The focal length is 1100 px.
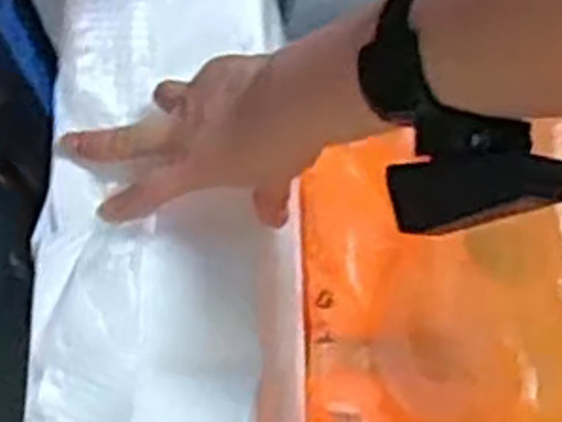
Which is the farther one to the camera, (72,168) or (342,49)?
(72,168)

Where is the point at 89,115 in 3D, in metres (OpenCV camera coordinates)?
(-0.113, -0.056, 0.643)

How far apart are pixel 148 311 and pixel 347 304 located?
247 millimetres

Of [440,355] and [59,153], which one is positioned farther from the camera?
[440,355]

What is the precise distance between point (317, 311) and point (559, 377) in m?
0.21

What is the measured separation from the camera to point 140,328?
1.968 feet

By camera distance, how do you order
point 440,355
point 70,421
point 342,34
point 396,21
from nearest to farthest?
1. point 396,21
2. point 342,34
3. point 70,421
4. point 440,355

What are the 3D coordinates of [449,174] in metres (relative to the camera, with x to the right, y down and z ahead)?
(0.068, -0.015, 0.454)

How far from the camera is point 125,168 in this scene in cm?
62.3

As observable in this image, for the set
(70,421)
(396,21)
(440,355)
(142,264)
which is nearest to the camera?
(396,21)

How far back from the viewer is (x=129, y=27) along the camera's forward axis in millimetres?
651

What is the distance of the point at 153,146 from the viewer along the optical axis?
23.76 inches

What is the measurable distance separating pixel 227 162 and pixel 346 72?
0.09m

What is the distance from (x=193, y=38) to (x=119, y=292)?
0.17m

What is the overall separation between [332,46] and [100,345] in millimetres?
208

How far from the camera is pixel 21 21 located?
2.673 ft

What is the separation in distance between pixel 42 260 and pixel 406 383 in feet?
0.95

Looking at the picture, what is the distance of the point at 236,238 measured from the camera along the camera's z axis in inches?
25.33

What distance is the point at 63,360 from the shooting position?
57.0cm

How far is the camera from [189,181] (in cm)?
58.0

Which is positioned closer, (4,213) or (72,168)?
(72,168)

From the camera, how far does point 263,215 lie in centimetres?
63.6

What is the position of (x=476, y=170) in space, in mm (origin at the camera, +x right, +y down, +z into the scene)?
(77, -16, 447)
